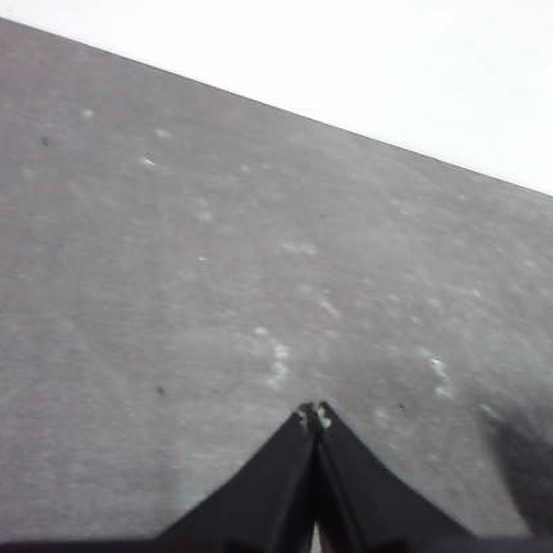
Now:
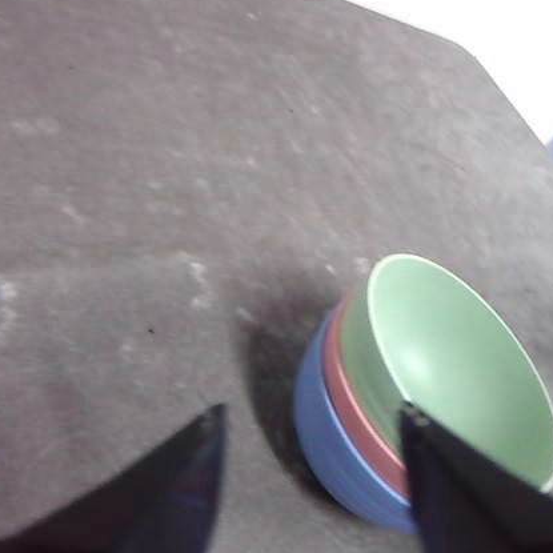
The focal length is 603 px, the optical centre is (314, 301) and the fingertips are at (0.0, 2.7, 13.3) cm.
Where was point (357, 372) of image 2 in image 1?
out of view
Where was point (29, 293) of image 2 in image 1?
[298, 357]
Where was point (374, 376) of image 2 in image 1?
out of view
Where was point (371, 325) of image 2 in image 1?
out of view
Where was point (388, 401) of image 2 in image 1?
out of view
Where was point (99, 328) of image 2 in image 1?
[355, 394]
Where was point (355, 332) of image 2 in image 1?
out of view
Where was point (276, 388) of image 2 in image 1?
[533, 484]
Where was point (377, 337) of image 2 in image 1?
out of view
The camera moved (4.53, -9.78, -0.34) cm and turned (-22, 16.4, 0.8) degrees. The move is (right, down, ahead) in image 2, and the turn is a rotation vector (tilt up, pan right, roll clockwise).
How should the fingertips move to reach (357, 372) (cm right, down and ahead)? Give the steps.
Match in image 1: out of view, so can't triangulate
Depth ≈ 29.7 cm
Right of the camera = (x - centre x) × depth / focal length = (357 - 314) × 29.7 / 603 = 2.1 cm
Down from the camera = (y - centre y) × depth / focal length = (372 - 301) × 29.7 / 603 = 3.5 cm
Offset = (right, down, depth) - fingertips = (2.1, 3.5, 29.7) - (0.0, 2.7, 13.3) = (2.1, 0.8, 16.4) cm
Would closing now pinch that exact spot? no
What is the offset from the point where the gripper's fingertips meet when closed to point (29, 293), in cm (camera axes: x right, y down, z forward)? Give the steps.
Match in image 1: (298, 357)
Lens distortion: small
Corrected for the turn = (298, 357) rotated by (22, -16.4, -0.8) degrees = (111, 117)
Disparity in y = 117 - 293 = -176 px
Pixels from centre = 117 - 301 = -184 px
Depth = (focal length × move down - pixels from centre × move ahead) / disparity = (603 × (-9.78) - (-184) × (-0.34)) / (-176) = (-5897.34 - 62.56) / (-176) = -5959.9 / (-176) = 33.9 cm
Right of the camera ≈ -15.8 cm
Down from the camera ≈ -0.4 cm
Offset = (right, down, depth) - fingertips = (-15.8, -0.4, 33.9) - (0.0, 2.7, 13.3) = (-15.8, -3.1, 20.6) cm
Would closing now pinch that exact spot? no
